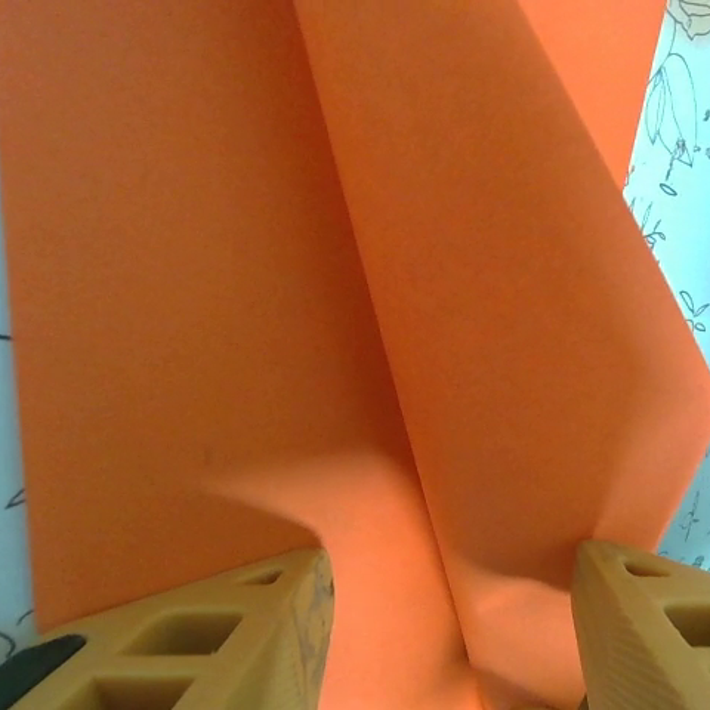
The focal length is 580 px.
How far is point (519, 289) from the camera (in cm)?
7.5
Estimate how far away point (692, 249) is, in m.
0.14
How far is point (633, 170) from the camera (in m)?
0.12
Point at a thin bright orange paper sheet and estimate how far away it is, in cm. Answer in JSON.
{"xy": [213, 385], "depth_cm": 7.2}
